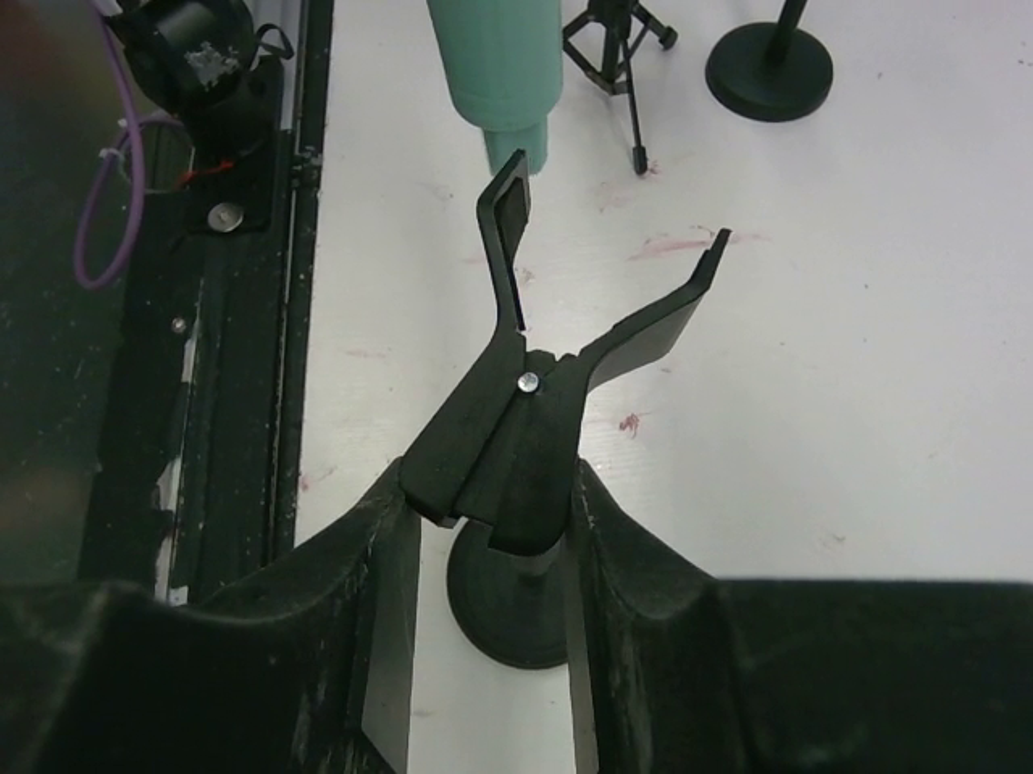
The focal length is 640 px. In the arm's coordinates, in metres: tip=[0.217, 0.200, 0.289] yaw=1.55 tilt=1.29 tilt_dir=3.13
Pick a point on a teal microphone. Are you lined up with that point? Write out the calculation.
Teal microphone: pixel (501, 47)
Going straight down, the gripper lands at: (495, 474)
Offset right in the image ~ 0.003 m
Offset up in the image ~ 0.093 m
Image right, in the arm's axes = (cos(yaw), sin(yaw)) = (cos(1.55), sin(1.55)) = (0.021, 1.000)
Image up, in the arm's axes = (-sin(yaw), cos(yaw)) = (-1.000, 0.021)
Move = offset right * image right + offset up * image up = 0.003 * (0.021, 1.000) + 0.093 * (-1.000, 0.021) = (-0.093, 0.005) m
New position = tip + move = (0.217, 0.200) + (-0.093, 0.005) = (0.124, 0.205) m
Distance to move = sqrt((-0.093)**2 + 0.005**2) = 0.093 m
Lined up (within 0.02 m)? 0.093 >= 0.02, so no
